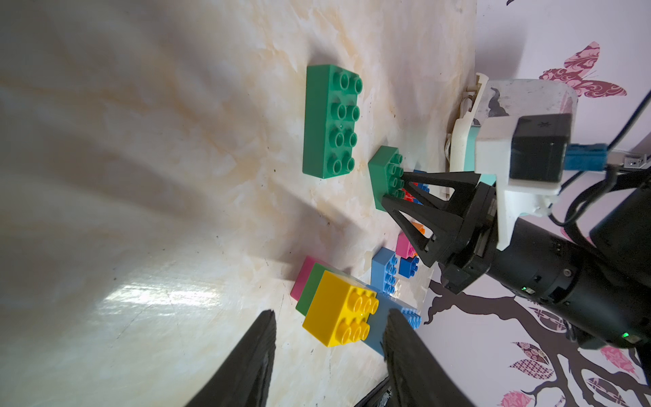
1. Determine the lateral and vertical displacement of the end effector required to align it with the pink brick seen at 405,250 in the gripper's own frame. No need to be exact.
right 120 millimeters, down 140 millimeters
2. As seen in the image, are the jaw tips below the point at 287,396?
no
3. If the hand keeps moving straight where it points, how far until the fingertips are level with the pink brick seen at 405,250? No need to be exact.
approximately 213 millimeters
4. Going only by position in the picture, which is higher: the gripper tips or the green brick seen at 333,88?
the green brick seen at 333,88
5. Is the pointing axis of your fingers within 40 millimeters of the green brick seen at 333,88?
no
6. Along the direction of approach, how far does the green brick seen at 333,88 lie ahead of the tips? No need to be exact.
approximately 83 millimeters
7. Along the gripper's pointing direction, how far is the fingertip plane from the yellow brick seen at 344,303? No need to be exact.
approximately 22 millimeters
